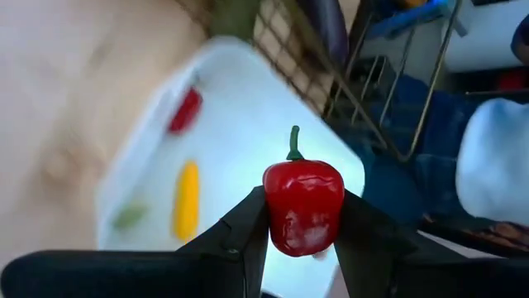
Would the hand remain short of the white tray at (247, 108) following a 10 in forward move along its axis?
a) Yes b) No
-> b
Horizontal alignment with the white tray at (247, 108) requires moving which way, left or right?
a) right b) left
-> b
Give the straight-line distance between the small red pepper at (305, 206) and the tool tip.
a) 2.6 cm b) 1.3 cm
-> a
